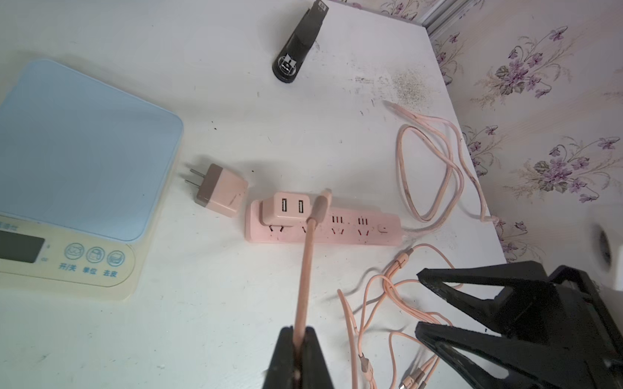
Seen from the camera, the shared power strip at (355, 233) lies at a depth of 33.3 centimeters.
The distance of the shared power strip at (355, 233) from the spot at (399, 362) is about 18.5 centimeters.
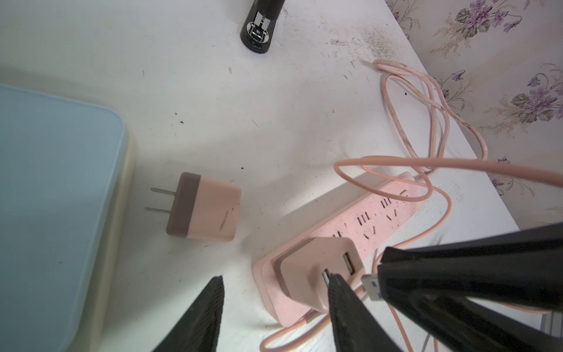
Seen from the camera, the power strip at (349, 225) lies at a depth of 18.6 centimeters.
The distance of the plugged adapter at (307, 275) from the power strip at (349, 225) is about 9.2 centimeters.
